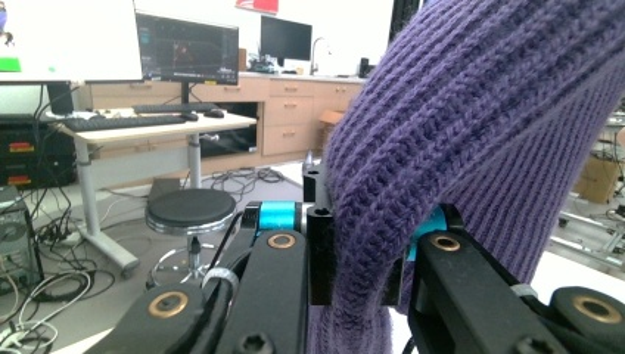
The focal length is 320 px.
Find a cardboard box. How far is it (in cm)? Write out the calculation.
Location: (596, 185)
Endpoints: (590, 201), (602, 160)
Apparent size = sqrt((602 - 590)^2 + (201 - 160)^2) = 43 px
Real size: about 36.8 cm
Distance = focal length * real size / apparent size = 320 * 36.8 / 43 = 273.9 cm
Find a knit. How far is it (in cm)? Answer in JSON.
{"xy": [468, 130], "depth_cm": 6.8}
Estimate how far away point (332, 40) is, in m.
3.696
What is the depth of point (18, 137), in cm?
208.2
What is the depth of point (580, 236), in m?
2.310
